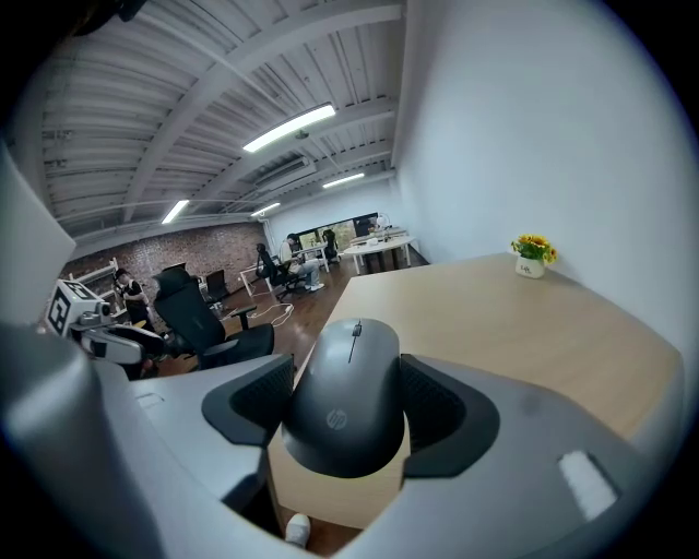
Comparing how far the point at (354, 149) and the point at (203, 198) are from the camera, the farther is the point at (354, 149).
Of the point at (230, 175) and the point at (477, 206), the lower depth value goes to the point at (477, 206).
The estimated depth of the point at (470, 141) from the camera is 2.6 feet.
The point at (485, 339) appears at a camera distance of 1.1 feet.
A straight line from the point at (230, 175) to the point at (470, 141) would be 13.2 feet long.
